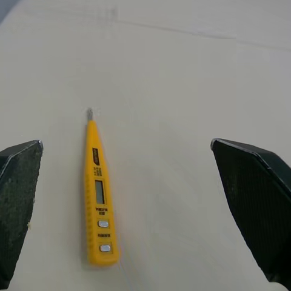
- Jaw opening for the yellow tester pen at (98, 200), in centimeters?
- Best guess: 1.8 centimeters.
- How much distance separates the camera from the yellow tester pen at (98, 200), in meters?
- The camera is 0.163 meters from the yellow tester pen at (98, 200).
